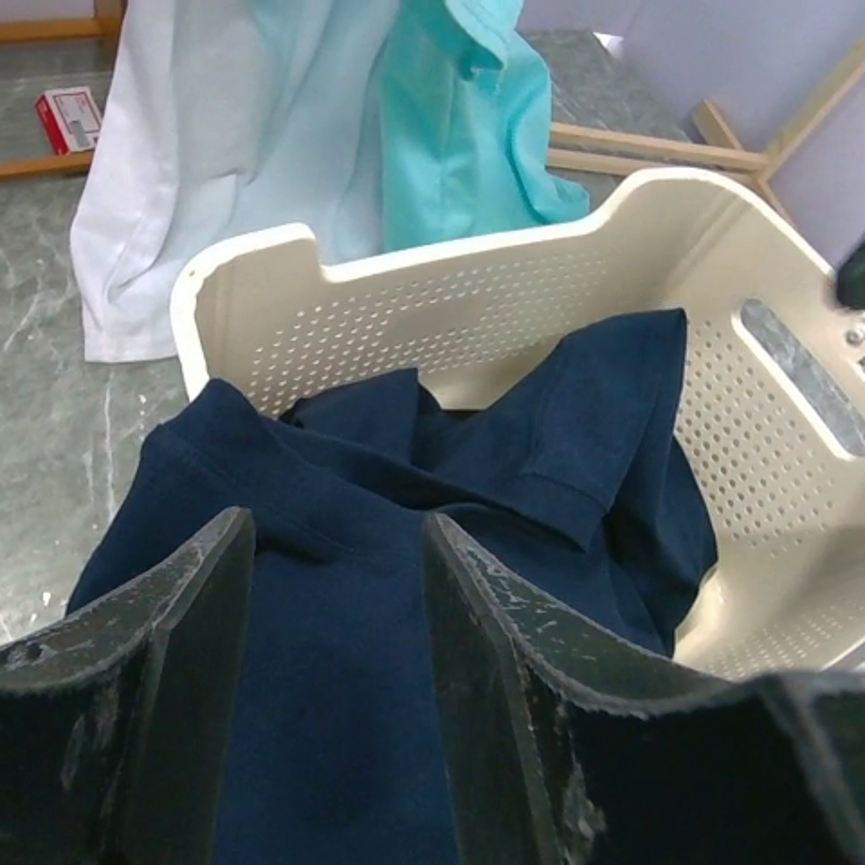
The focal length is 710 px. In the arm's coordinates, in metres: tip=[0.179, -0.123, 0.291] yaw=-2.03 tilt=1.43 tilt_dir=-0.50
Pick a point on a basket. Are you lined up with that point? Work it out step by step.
Basket: pixel (815, 505)
Where the gripper would land if it went straight down: (286, 626)
Error right in the image ≈ 0.337 m
Error up in the image ≈ 0.128 m
Image right, in the arm's axes = (cos(yaw), sin(yaw)) = (cos(-2.03), sin(-2.03)) = (-0.443, -0.896)
Image up, in the arm's axes = (-sin(yaw), cos(yaw)) = (0.896, -0.443)
Move = error right · image right + error up · image up = 0.337 · (-0.443, -0.896) + 0.128 · (0.896, -0.443) = (-0.035, -0.359) m
New position = tip + move = (0.179, -0.123) + (-0.035, -0.359) = (0.144, -0.482) m
Distance to move = √((-0.035)² + (-0.359)²) = 0.361 m
Lined up (within 0.02 m)? 0.361 ≥ 0.02, so no
